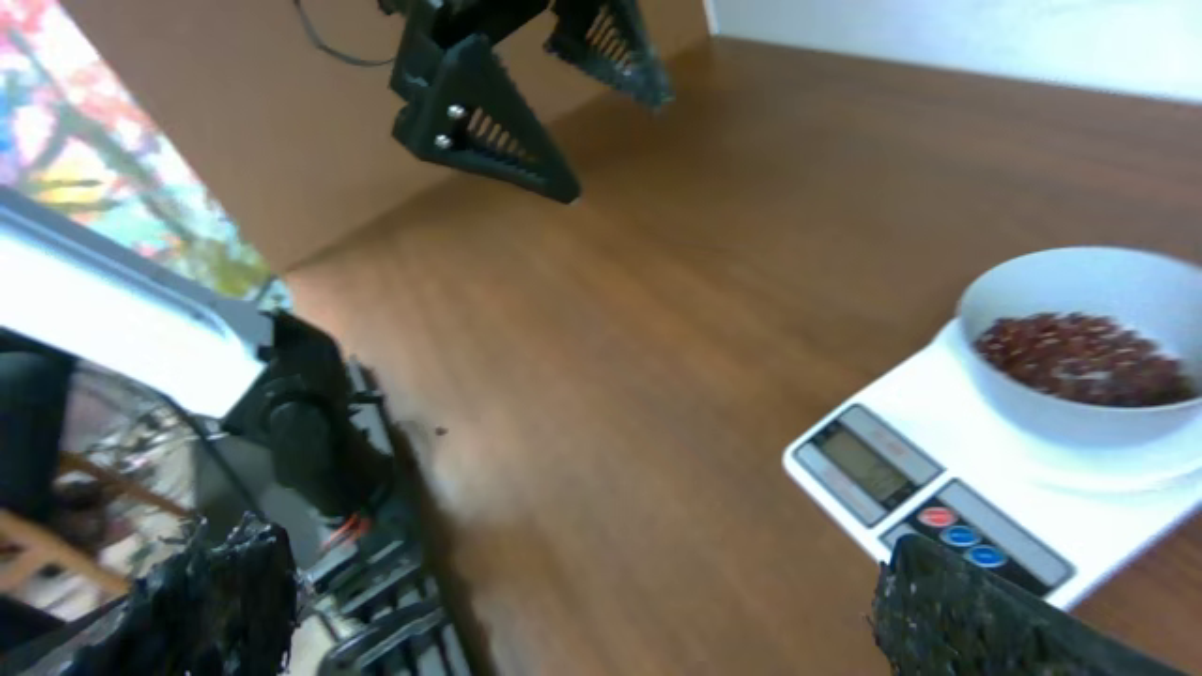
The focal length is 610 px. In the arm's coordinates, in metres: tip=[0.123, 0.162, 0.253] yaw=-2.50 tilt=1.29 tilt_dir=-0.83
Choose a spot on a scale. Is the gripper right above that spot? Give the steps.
Scale: pixel (883, 477)
Going straight down, the gripper lands: below the picture
Error right in the picture: about 0.094 m
Error up in the picture: about 0.167 m
Picture right, in the arm's axes = (cos(yaw), sin(yaw)) = (cos(-2.50), sin(-2.50)) = (-0.801, -0.598)
Picture up, in the arm's axes = (-sin(yaw), cos(yaw)) = (0.598, -0.801)
Move = error right * picture right + error up * picture up = 0.094 * (-0.801, -0.598) + 0.167 * (0.598, -0.801) = (0.025, -0.190) m
Target = tip + move = (0.123, 0.162) + (0.025, -0.190) = (0.148, -0.028) m
Distance to move = sqrt(0.025^2 + (-0.190)^2) = 0.192 m
Lined up (within 0.02 m)? 0.192 >= 0.02, so no
